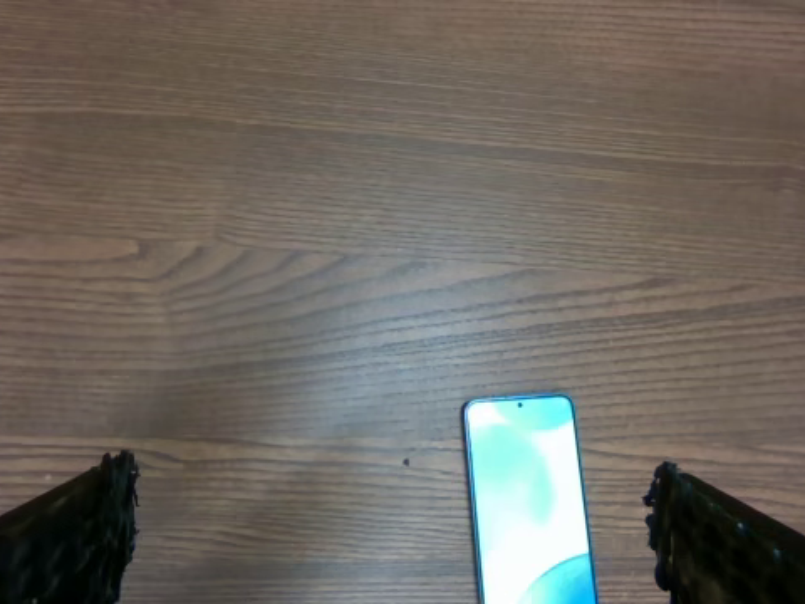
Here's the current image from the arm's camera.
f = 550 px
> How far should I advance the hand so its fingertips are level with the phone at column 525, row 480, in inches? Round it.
8 in.
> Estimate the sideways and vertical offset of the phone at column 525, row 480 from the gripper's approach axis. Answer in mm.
It's 81 mm right and 182 mm down.
